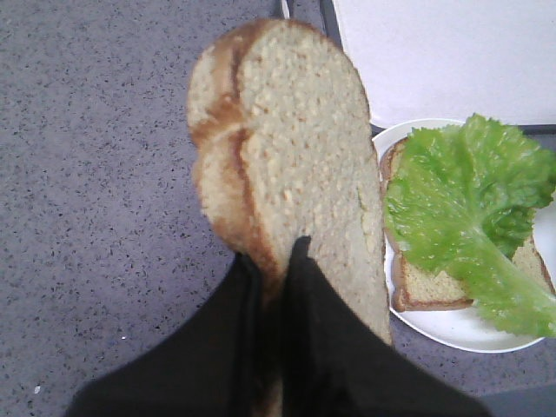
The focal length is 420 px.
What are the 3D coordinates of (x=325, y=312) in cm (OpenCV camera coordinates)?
(1.0, 2.5, 8.8)

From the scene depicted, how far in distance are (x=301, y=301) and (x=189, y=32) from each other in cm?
35.7

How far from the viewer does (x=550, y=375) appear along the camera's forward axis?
296mm

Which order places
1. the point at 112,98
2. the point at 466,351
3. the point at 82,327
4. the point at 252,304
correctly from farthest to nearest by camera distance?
the point at 112,98 → the point at 466,351 → the point at 82,327 → the point at 252,304

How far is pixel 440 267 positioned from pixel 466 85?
20.1cm

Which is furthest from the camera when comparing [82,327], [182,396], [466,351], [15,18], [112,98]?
[15,18]

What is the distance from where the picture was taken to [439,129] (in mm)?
323

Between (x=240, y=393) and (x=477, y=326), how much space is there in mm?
282

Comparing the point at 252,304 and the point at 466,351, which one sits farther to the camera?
the point at 466,351

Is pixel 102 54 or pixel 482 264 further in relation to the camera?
pixel 102 54

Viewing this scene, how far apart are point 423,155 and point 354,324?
251 millimetres

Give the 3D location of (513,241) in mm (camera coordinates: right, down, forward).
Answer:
(164, 37, 299)

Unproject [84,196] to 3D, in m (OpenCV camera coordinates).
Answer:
(-0.142, 0.006, 0.313)

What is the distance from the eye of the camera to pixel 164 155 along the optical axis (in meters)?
0.336

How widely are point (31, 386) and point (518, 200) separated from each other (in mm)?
339

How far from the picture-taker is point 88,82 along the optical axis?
14.09 inches

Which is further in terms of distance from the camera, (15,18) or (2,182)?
(15,18)

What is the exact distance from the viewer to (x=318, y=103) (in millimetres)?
133

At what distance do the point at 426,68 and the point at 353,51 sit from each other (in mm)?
70

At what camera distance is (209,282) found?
0.296 meters

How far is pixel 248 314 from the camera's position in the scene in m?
0.088

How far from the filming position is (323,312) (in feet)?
0.287

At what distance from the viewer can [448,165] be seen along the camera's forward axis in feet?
1.020
